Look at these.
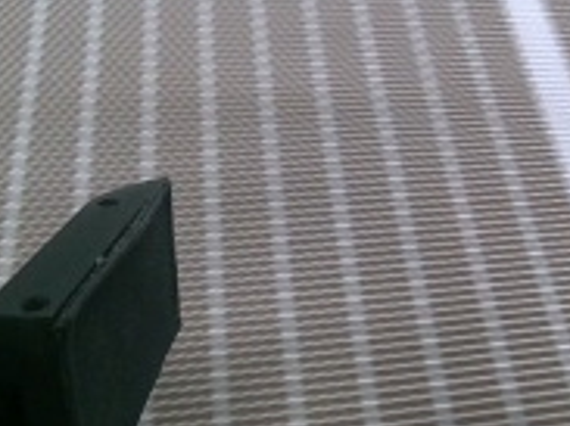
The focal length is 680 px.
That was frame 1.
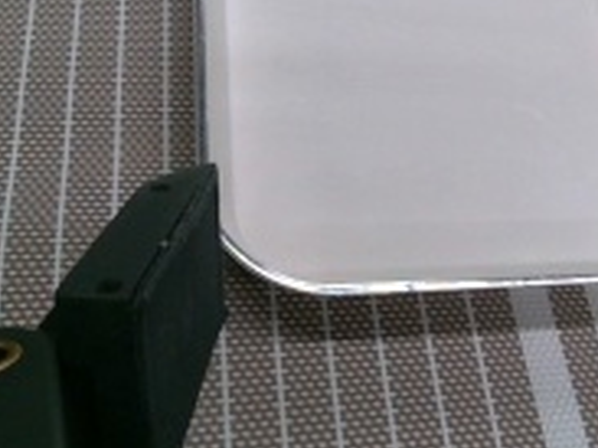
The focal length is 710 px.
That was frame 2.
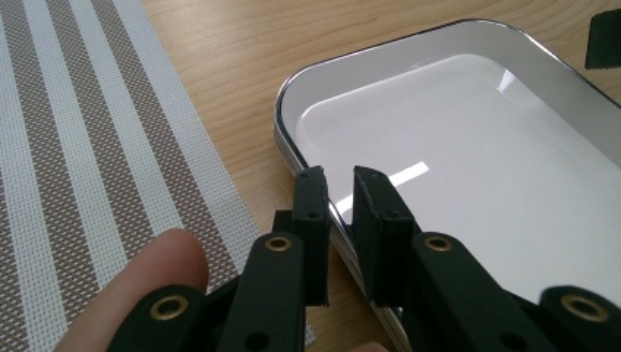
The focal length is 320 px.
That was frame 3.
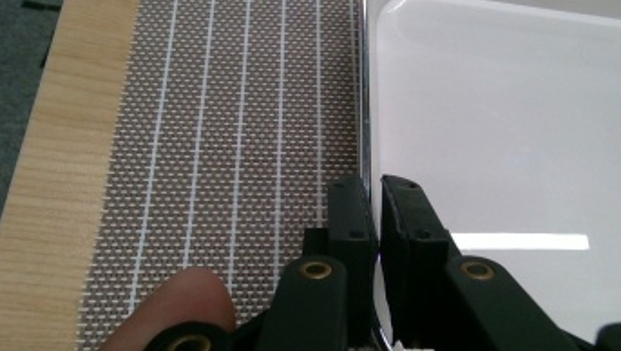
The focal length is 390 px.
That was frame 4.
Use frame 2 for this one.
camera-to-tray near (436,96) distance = 21.3 cm
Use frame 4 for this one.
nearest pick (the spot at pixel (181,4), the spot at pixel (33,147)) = The spot at pixel (33,147)
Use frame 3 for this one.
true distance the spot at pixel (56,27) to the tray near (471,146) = 23.3 cm
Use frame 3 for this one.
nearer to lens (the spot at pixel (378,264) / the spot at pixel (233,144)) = The spot at pixel (378,264)
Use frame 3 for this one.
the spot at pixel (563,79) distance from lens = 16.5 cm
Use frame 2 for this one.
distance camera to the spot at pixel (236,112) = 20.1 cm
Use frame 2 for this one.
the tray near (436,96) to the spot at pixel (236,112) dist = 6.1 cm
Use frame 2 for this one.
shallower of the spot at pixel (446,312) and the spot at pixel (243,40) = The spot at pixel (446,312)
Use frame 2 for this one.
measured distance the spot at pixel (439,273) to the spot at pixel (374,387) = 3.6 cm
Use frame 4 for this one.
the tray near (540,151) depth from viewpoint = 12.7 cm
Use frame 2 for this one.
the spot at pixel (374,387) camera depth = 17.2 cm
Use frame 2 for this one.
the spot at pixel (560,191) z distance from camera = 20.4 cm
